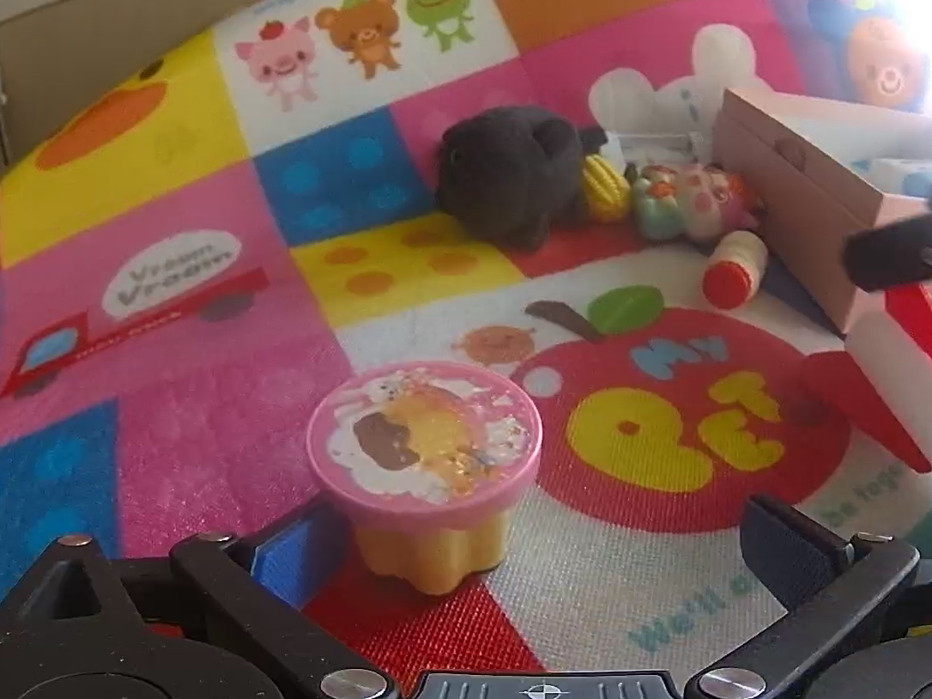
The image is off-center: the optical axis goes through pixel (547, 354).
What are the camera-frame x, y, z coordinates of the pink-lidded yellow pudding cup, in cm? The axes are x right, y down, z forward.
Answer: (-2.6, 2.5, 14.2)
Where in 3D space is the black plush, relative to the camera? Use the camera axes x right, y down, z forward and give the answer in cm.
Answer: (-1.3, -8.7, 30.2)
